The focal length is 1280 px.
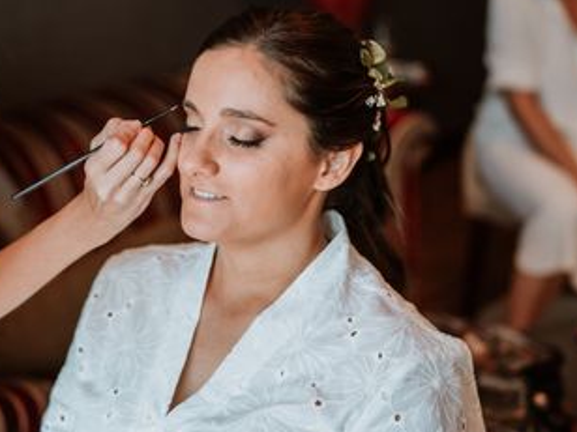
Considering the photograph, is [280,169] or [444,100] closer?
[280,169]

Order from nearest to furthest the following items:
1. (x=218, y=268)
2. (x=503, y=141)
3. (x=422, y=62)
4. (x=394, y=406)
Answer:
(x=394, y=406) → (x=218, y=268) → (x=503, y=141) → (x=422, y=62)

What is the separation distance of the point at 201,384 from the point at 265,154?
0.29 meters

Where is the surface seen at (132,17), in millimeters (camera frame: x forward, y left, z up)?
(3415, 422, 536)

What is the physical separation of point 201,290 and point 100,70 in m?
1.90

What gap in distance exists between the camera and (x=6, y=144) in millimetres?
2588

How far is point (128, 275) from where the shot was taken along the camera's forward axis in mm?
1618

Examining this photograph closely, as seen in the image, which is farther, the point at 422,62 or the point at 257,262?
the point at 422,62

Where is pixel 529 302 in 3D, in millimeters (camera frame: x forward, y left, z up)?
(3220, -600, -214)

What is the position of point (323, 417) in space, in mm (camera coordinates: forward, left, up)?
(1402, -37, -220)

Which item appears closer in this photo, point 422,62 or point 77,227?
point 77,227

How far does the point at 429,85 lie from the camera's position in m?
4.76

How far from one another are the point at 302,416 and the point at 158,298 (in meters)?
0.28

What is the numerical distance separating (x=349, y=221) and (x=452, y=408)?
0.36 m

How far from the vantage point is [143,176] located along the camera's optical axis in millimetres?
1351

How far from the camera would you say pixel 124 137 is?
1.37m

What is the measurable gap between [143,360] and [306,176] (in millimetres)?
294

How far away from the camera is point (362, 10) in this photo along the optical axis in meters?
3.66

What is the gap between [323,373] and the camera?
1.42 m

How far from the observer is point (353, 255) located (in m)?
1.53

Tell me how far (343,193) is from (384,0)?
2897mm

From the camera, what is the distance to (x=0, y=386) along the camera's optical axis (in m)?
2.16

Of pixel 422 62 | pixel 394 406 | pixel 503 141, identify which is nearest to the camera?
pixel 394 406
